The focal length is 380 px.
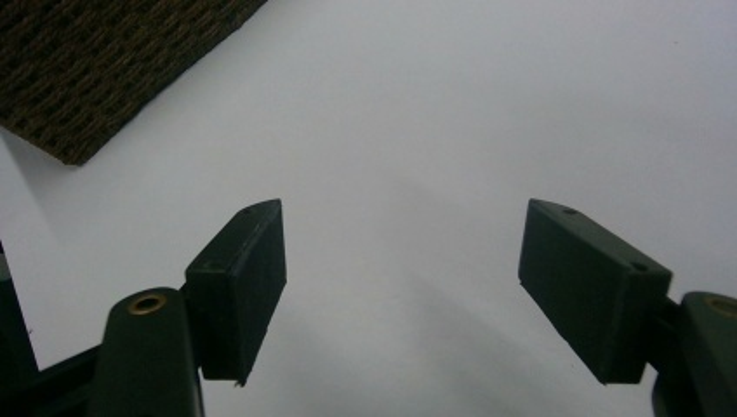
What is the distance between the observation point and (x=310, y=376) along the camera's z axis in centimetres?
17.9

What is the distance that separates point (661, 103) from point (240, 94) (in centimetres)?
27.3

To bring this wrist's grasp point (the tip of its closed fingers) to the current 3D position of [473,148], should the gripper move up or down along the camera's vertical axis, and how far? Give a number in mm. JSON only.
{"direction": "up", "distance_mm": 39}

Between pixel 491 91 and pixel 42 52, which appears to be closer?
pixel 491 91

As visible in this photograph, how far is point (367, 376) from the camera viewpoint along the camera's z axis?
17.0 centimetres

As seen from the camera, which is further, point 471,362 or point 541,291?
point 471,362

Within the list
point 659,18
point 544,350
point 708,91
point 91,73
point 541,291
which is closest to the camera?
point 541,291

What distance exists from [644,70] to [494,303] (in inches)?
5.92

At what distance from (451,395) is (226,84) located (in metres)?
0.281

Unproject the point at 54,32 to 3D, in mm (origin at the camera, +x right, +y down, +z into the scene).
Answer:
(-221, -125, 266)

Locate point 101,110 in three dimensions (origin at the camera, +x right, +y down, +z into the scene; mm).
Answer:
(-219, -80, 308)

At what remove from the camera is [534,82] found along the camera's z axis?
0.217m

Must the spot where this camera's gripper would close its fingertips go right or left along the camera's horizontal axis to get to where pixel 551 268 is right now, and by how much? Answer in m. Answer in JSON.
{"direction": "right", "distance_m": 0.034}

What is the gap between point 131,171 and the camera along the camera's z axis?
295mm

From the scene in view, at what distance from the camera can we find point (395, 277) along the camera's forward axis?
0.188m

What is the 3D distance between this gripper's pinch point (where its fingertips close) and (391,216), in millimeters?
93

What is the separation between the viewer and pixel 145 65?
1.027 feet

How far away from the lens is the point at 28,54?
26.3 centimetres

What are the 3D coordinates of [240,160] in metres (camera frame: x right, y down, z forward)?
(-0.088, -0.033, 0.262)

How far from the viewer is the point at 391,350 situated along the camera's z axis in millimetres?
172

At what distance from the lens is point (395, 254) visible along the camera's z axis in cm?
19.4

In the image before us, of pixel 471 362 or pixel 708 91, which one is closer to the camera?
pixel 471 362

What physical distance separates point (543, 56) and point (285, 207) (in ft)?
0.587

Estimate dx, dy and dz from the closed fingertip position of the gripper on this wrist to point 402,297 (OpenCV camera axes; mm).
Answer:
(8, 37, 70)

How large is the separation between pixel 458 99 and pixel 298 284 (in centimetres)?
14.3

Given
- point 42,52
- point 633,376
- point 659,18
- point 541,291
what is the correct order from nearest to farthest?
1. point 633,376
2. point 541,291
3. point 659,18
4. point 42,52

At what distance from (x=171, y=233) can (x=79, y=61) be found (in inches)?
6.20
